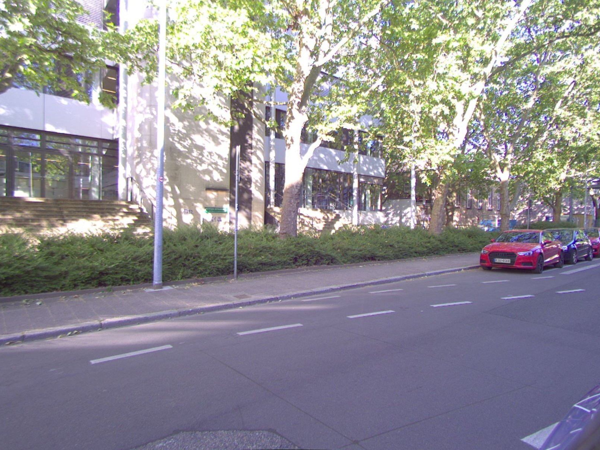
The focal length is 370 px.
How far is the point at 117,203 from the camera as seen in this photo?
604 inches

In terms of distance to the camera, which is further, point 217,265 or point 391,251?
point 391,251

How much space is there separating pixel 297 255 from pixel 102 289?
17.3 feet

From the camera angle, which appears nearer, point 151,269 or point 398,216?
point 151,269

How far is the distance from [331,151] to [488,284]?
21.8 m

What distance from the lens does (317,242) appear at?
12.0m

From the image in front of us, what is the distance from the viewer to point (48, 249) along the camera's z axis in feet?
24.9

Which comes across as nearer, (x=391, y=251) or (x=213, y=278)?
(x=213, y=278)

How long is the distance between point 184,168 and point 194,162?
0.54 meters

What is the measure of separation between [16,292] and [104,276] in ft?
4.80

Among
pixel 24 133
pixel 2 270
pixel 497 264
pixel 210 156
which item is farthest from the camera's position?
pixel 24 133

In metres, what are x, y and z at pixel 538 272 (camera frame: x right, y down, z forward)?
(7.68, 1.45, 12.30)

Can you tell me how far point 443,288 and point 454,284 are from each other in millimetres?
829

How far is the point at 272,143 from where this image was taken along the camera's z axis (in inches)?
841

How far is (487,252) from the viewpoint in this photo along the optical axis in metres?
13.0

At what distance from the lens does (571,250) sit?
15481mm

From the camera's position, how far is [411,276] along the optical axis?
11.2m

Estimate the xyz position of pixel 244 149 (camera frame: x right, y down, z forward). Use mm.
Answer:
(-2857, -3759, 19008)

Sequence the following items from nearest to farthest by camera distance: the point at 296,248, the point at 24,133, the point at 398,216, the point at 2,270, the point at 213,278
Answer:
the point at 2,270 → the point at 213,278 → the point at 296,248 → the point at 24,133 → the point at 398,216

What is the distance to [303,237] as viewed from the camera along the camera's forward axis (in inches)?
454

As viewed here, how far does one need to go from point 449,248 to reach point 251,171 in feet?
33.5

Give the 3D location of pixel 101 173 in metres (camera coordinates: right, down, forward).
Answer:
(-10.76, -2.69, 19.75)

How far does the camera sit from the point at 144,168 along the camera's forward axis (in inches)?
640
